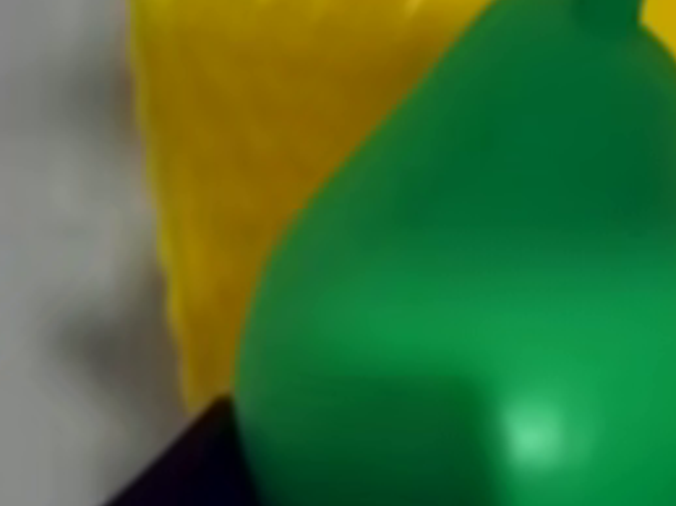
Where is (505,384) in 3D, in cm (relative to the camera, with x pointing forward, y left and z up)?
(9.9, -1.6, -1.3)

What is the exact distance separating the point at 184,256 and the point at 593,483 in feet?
0.48

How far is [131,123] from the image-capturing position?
369mm

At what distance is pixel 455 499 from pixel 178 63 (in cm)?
16.8

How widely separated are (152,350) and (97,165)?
7.3 cm

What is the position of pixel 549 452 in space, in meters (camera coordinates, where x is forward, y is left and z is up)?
(0.097, -0.021, -0.020)

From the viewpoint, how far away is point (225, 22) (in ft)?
0.86

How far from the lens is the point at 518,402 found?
9.8 centimetres

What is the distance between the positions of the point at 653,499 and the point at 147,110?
0.527ft

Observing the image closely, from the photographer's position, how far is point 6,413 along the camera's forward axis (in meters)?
0.39

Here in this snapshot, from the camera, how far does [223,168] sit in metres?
0.25

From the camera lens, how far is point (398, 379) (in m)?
0.10

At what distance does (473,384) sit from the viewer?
99 millimetres

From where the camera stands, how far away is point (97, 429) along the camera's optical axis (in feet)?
1.21

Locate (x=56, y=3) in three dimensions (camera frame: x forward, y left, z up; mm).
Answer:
(385, 115, 98)

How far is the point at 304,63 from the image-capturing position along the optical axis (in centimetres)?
29.3
